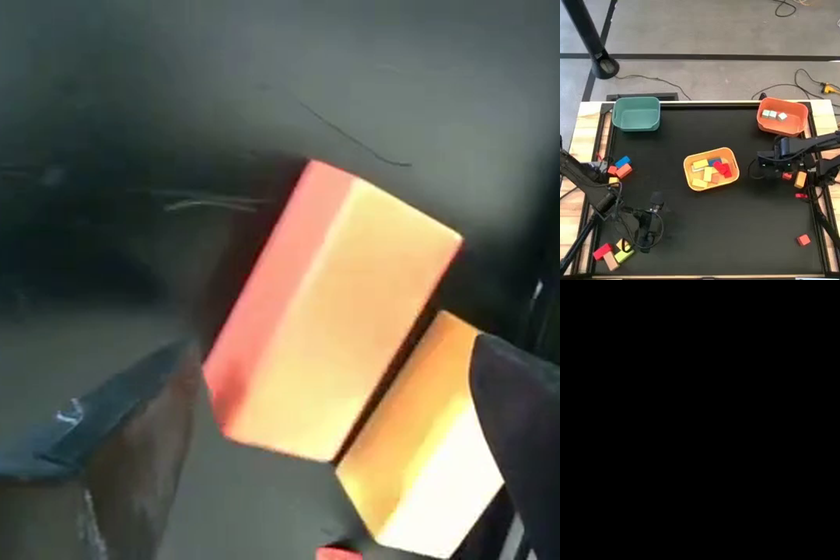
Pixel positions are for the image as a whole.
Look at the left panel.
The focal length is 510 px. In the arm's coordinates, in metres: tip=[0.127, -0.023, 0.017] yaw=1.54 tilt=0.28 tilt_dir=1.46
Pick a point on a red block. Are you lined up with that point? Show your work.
Red block: at (277, 319)
Where the gripper would land: (336, 353)
Gap right in the picture ≈ -0.013 m
Gap up in the picture ≈ 0.009 m
Picture right, in the arm's axes = (cos(yaw), sin(yaw)) = (cos(1.54), sin(1.54)) = (0.031, 1.000)
Picture up, in the arm's axes = (-sin(yaw), cos(yaw)) = (-1.000, 0.031)
Move = gap right * picture right + gap up * picture up = -0.013 * (0.031, 1.000) + 0.009 * (-1.000, 0.031) = (-0.009, -0.013) m
New position = tip + move = (0.127, -0.023) + (-0.009, -0.013) = (0.118, -0.036) m
Length of the move = sqrt((-0.009)^2 + (-0.013)^2) = 0.016 m
Lined up (within 0.02 m)? 0.016 < 0.02, so yes
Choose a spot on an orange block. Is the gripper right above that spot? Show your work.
Orange block: at (417, 435)
Where the gripper would land: (336, 353)
Gap right in the picture ≈ 0.024 m
Gap up in the picture ≈ -0.030 m
Picture right, in the arm's axes = (cos(yaw), sin(yaw)) = (cos(1.54), sin(1.54)) = (0.031, 1.000)
Picture up, in the arm's axes = (-sin(yaw), cos(yaw)) = (-1.000, 0.031)
Move = gap right * picture right + gap up * picture up = 0.024 * (0.031, 1.000) + (-0.030) * (-1.000, 0.031) = (0.031, 0.023) m
New position = tip + move = (0.127, -0.023) + (0.031, 0.023) = (0.158, 0.000) m
Length of the move = sqrt(0.031^2 + 0.023^2) = 0.039 m
Lined up (within 0.02 m)? 0.039 >= 0.02, so no
